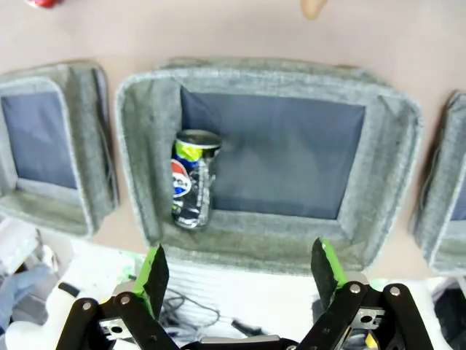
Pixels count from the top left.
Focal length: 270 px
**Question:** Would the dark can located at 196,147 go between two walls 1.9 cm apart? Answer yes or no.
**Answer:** no

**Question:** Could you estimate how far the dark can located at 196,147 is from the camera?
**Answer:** around 26.3 cm

